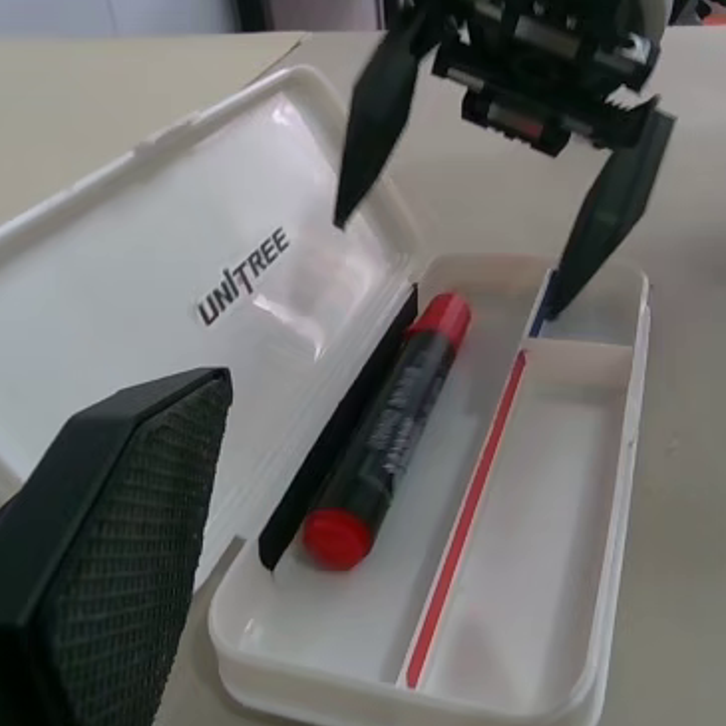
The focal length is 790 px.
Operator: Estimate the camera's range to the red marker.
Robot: 8.1 in.
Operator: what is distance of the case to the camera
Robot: 8.8 in.
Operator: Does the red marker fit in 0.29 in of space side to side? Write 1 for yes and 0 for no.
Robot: 0
